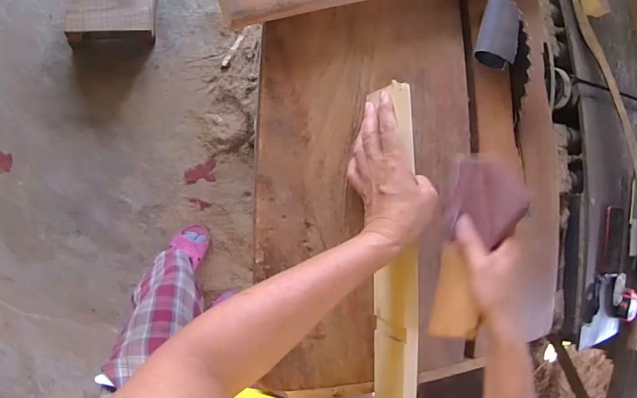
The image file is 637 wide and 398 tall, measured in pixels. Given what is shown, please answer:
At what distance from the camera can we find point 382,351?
474mm

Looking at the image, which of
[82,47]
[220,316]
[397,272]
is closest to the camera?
[220,316]

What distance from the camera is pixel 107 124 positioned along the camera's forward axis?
116.3 centimetres

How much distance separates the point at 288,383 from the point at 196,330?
20.1 centimetres

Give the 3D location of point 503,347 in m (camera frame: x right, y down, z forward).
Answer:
(0.183, 0.155, 0.374)

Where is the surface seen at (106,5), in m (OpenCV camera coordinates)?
(-0.616, -0.536, 0.996)

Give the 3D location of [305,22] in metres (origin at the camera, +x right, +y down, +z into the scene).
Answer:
(-0.016, -0.205, 0.459)

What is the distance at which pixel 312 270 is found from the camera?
1.155ft

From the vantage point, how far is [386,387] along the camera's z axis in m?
0.456

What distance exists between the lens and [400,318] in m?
0.434

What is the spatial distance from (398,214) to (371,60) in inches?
8.25

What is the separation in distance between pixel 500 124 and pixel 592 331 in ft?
1.801

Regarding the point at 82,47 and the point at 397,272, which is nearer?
the point at 397,272

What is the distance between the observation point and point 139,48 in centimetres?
118.1

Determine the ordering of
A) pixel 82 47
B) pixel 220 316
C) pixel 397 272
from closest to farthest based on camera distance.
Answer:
1. pixel 220 316
2. pixel 397 272
3. pixel 82 47

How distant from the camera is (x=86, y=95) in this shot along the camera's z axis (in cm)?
113.1

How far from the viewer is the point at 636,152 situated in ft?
2.429

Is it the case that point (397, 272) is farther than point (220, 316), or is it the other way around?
point (397, 272)

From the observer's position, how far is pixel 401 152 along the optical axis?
16.15 inches

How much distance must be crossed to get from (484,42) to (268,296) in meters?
0.450

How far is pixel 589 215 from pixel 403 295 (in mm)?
560

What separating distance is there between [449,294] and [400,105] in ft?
0.695

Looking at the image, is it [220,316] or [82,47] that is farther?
[82,47]
